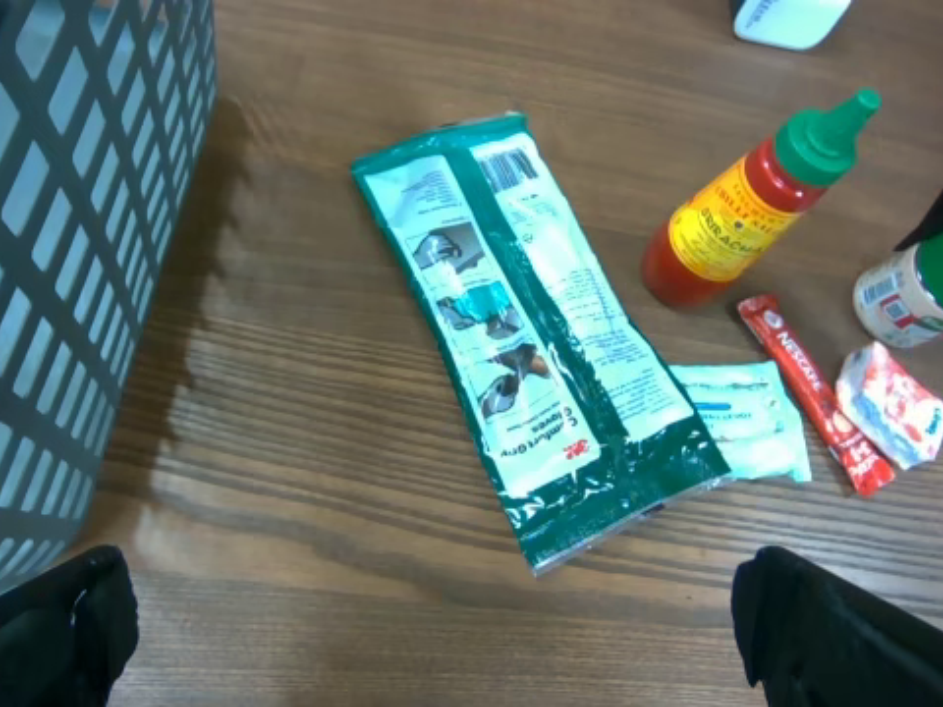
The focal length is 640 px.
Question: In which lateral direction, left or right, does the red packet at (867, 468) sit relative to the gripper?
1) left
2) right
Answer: 2) right

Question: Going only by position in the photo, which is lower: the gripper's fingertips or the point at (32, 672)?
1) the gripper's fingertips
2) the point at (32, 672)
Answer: 2) the point at (32, 672)

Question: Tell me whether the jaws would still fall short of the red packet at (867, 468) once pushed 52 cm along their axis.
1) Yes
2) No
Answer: 2) No

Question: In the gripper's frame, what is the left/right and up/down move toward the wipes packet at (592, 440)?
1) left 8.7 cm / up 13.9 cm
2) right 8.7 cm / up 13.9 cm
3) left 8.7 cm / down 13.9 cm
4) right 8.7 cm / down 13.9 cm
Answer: 4) right 8.7 cm / down 13.9 cm

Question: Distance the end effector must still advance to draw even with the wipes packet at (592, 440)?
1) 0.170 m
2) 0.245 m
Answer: 2) 0.245 m

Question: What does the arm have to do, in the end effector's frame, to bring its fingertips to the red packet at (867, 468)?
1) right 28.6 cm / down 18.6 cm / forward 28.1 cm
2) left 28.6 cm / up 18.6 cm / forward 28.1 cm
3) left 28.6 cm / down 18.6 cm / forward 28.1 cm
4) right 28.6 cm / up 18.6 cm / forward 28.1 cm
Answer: 1) right 28.6 cm / down 18.6 cm / forward 28.1 cm

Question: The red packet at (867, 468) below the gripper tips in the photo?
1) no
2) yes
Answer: 1) no

